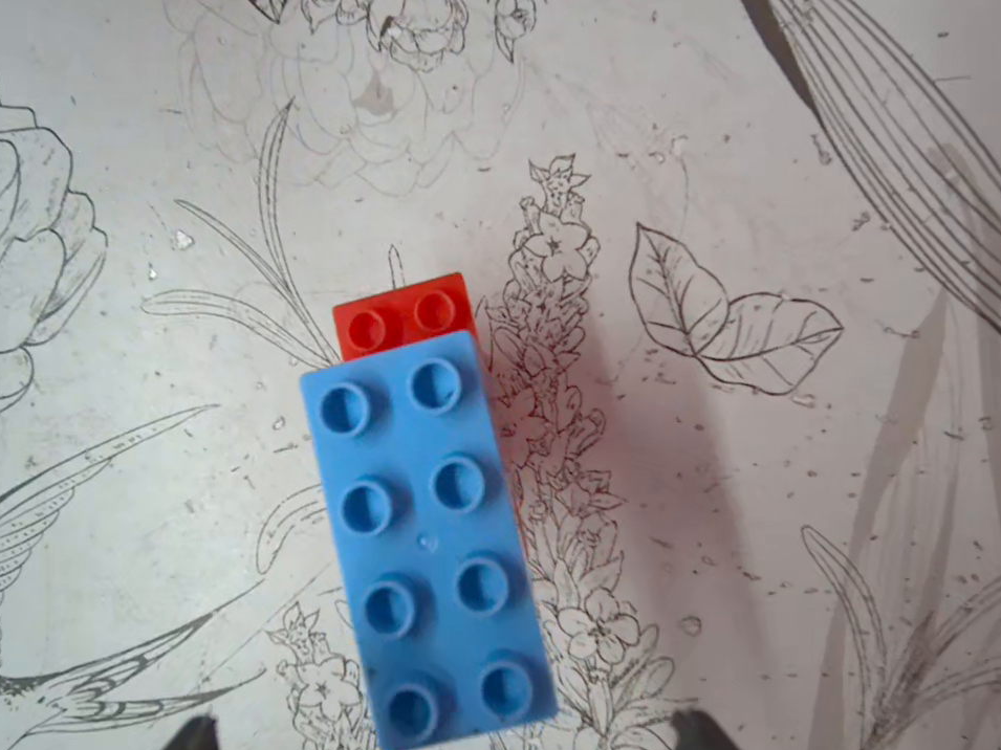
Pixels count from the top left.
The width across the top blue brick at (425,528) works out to 0.03m.
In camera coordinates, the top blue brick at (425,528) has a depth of 0.12m.
